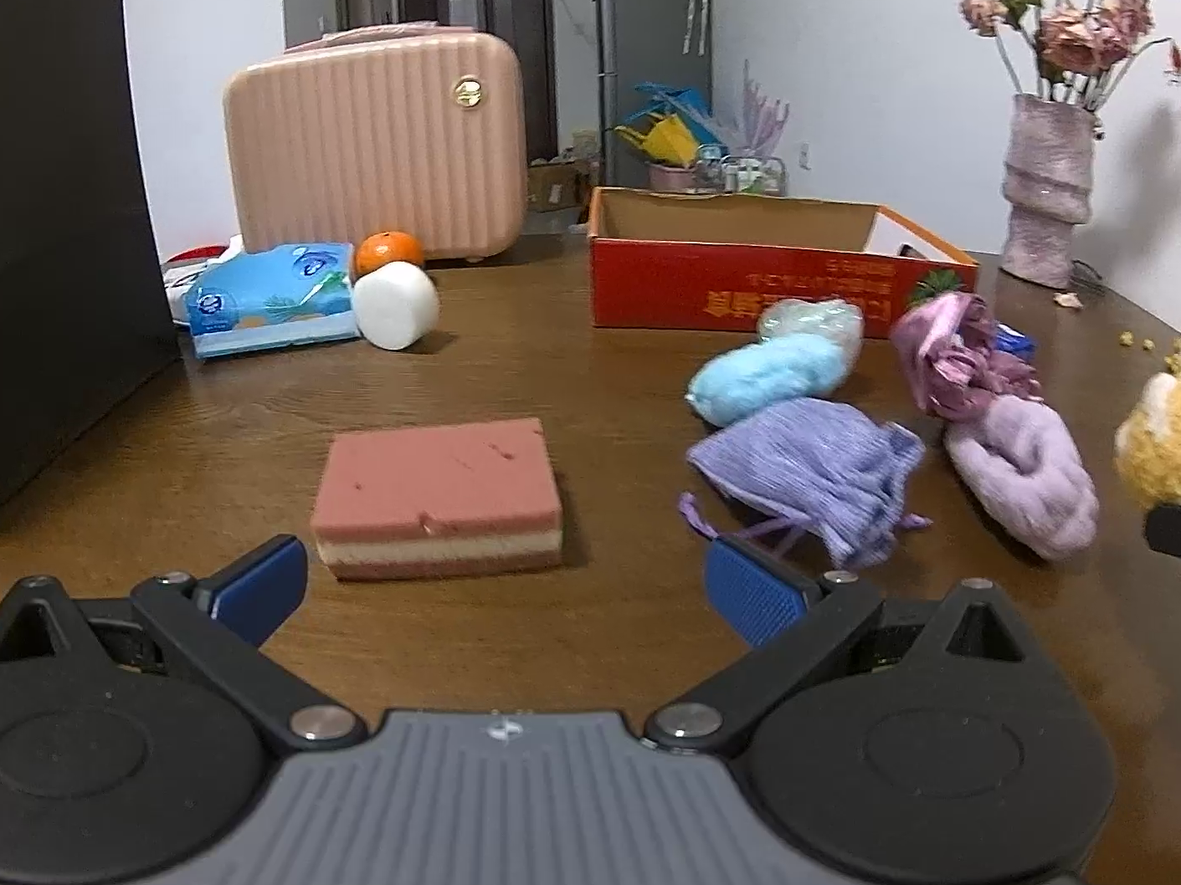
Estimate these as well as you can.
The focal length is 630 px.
> Mirror the photo across its vertical centre line. From the white roll at (x=395, y=303), which way is the lilac drawstring pouch at (x=813, y=476) now, left or right?
Left.
> With a barrier placed midway between the purple satin scrunchie at (x=947, y=350) and the pink layered sponge at (x=437, y=492), which side of it in the image, right or left, would the arm reach to grab the pink layered sponge at (x=437, y=492)?
Left.
> If a marble started at the purple satin scrunchie at (x=947, y=350) and rolled straight toward the right edge of the photo, would it cross the photo's centre line?
No.
> If the box drawn around the lilac drawstring pouch at (x=813, y=476) is expanded until it covers the pink layered sponge at (x=437, y=492) too, which vertical edge of the box stays where it was, the left or right one?
Right.
> Leaving out the nearer of the white roll at (x=395, y=303) and the purple satin scrunchie at (x=947, y=350) to the camera, is the white roll at (x=395, y=303) the one left?
Yes.
> Suppose a bug flipped the camera feed horizontally. Would the white roll at (x=395, y=303) then show up to the left or right of the blue fluffy ball at (x=766, y=371)?
Right.
